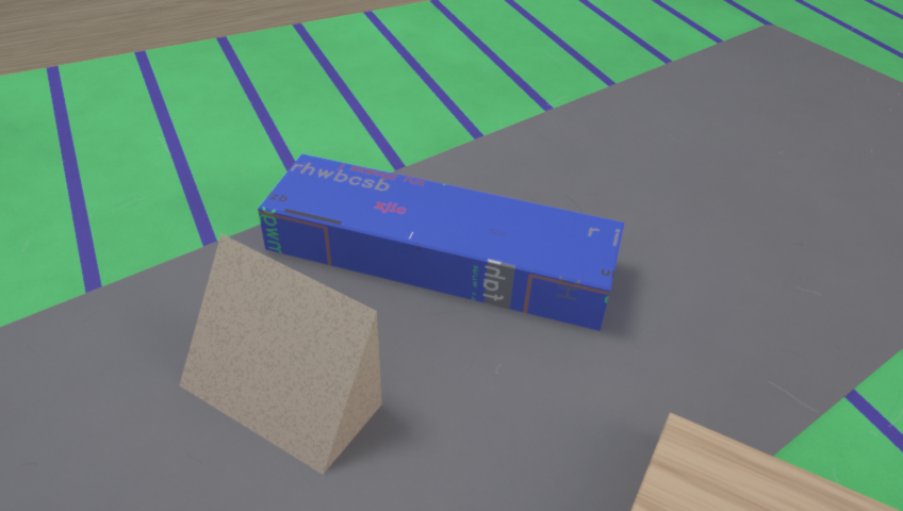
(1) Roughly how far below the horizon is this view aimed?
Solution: 43°.
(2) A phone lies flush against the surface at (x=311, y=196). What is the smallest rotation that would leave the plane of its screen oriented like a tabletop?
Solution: 0°.
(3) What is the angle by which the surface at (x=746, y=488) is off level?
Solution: 0°.
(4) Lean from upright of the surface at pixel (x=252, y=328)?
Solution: 34°.
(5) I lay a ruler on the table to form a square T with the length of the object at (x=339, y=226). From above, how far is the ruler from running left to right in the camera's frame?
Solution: 75°.
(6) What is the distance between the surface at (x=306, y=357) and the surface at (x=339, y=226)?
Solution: 2.7in.
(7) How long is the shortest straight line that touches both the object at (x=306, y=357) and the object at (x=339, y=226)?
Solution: 1.6in.
